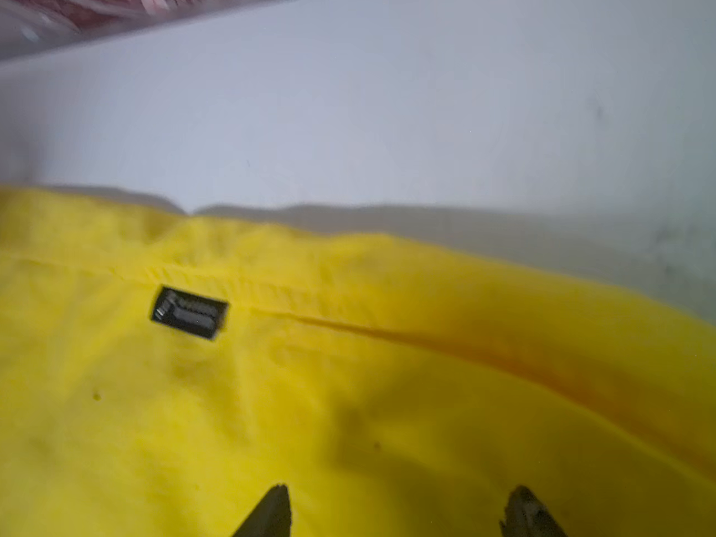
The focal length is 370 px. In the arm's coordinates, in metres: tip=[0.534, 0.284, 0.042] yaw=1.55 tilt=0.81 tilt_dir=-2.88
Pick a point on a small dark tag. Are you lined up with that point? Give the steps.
Small dark tag: at (189, 312)
Where the gripper would land if it went straight down: (409, 493)
Gap right in the picture ≈ -0.084 m
Gap up in the picture ≈ 0.056 m
Picture right, in the arm's axes = (cos(yaw), sin(yaw)) = (cos(1.55), sin(1.55)) = (0.021, 1.000)
Picture up, in the arm's axes = (-sin(yaw), cos(yaw)) = (-1.000, 0.021)
Move = gap right · picture right + gap up · picture up = -0.084 · (0.021, 1.000) + 0.056 · (-1.000, 0.021) = (-0.058, -0.083) m
Goal = tip + move = (0.534, 0.284) + (-0.058, -0.083) = (0.476, 0.201) m
Distance to move = √((-0.058)² + (-0.083)²) = 0.101 m
Lined up (within 0.02 m)? 0.101 ≥ 0.02, so no
